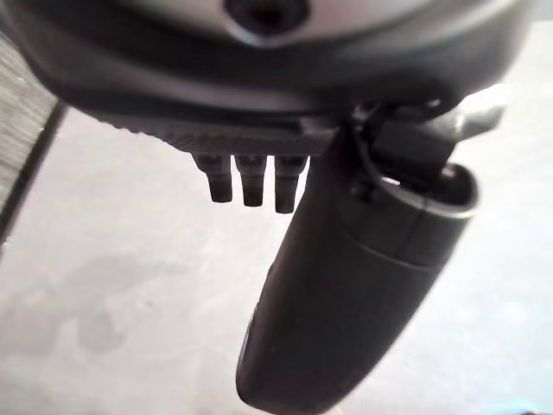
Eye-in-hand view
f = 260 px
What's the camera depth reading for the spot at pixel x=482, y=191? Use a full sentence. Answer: The spot at pixel x=482, y=191 is at a depth of 41.6 centimeters.
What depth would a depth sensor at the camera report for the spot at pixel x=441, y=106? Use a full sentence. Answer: The distance from the camera to the spot at pixel x=441, y=106 is 4.7 centimeters.
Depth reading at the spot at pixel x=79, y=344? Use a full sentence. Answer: The camera's distance to the spot at pixel x=79, y=344 comes out to 49.6 centimeters.
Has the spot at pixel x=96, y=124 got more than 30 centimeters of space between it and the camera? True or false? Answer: True.
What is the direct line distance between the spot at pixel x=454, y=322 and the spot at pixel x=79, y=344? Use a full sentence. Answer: In the real scene, the spot at pixel x=454, y=322 and the spot at pixel x=79, y=344 are separated by 63.9 centimeters, point to point.
